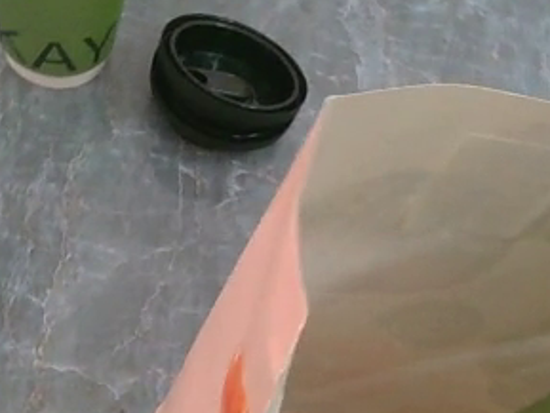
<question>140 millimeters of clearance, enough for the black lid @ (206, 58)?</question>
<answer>Yes</answer>
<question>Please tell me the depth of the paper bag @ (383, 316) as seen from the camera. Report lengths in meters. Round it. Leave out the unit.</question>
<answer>0.25</answer>
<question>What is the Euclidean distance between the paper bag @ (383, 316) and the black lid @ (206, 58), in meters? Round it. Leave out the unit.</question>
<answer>0.25</answer>
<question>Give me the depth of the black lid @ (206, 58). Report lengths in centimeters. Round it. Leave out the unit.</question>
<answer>45</answer>
